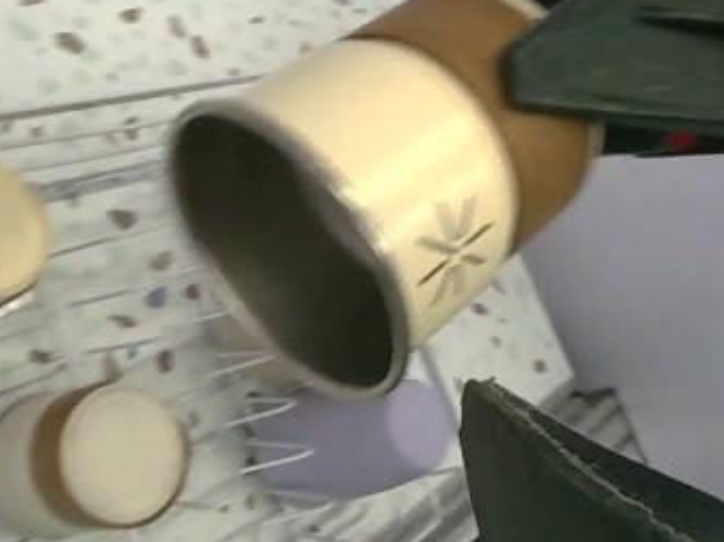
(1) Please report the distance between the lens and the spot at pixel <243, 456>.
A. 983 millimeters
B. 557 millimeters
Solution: B
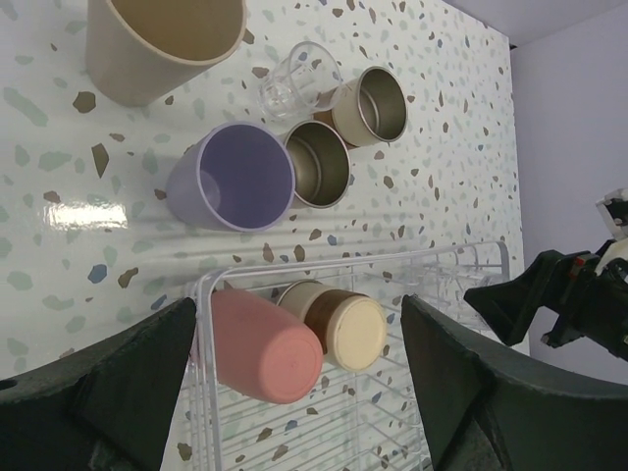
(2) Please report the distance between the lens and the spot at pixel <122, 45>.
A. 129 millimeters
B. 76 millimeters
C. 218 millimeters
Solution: C
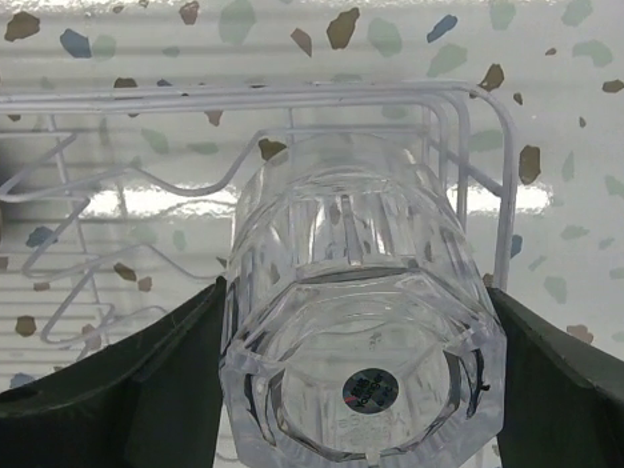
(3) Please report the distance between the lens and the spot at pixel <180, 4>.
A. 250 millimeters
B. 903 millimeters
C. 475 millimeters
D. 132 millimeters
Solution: A
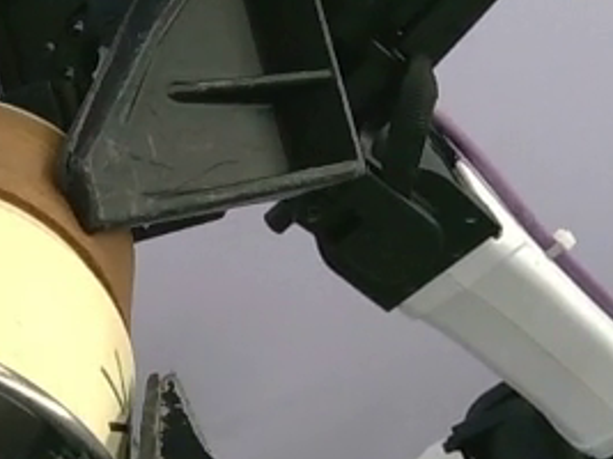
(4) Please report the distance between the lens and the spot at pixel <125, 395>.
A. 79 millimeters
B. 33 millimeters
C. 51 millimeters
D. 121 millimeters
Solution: D
